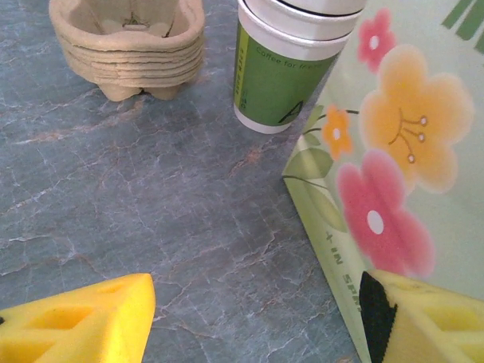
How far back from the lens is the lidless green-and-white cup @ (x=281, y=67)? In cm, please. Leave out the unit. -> 21.6
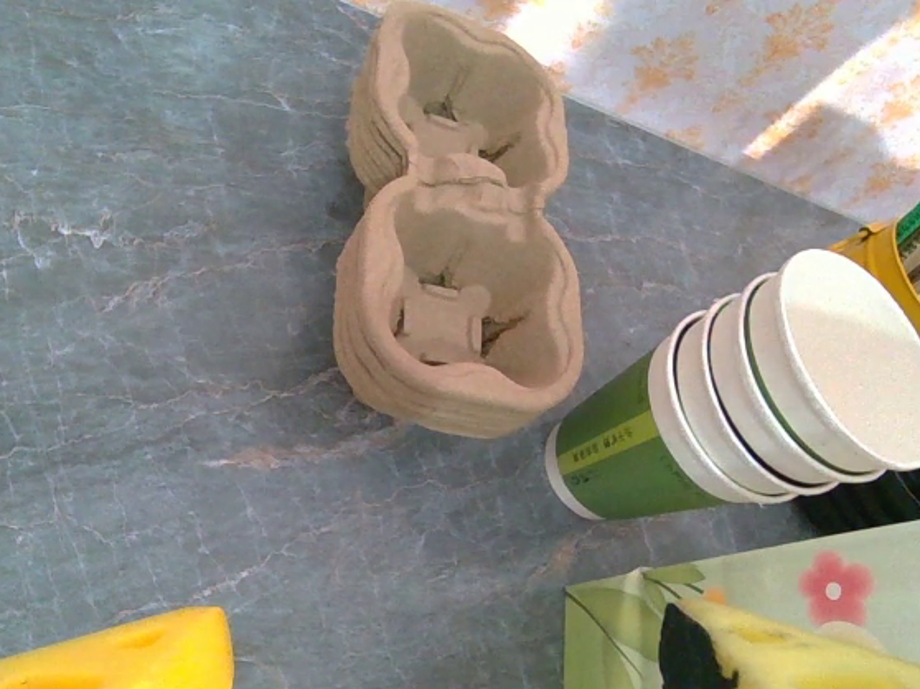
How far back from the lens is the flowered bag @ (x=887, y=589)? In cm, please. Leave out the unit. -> 18.4
